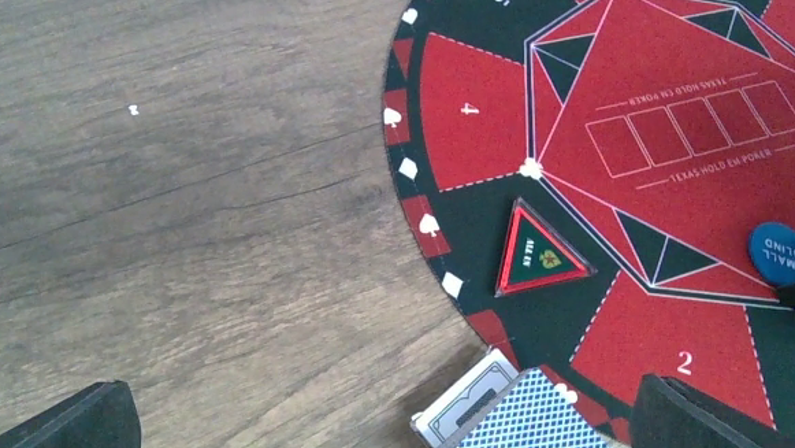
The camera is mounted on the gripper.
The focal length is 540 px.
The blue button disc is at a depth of 37 cm.
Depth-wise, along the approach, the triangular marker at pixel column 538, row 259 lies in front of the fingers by 23 cm.
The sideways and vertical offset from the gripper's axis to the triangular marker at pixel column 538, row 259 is 10 cm right and 10 cm down.
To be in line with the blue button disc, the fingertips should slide 28 cm right.
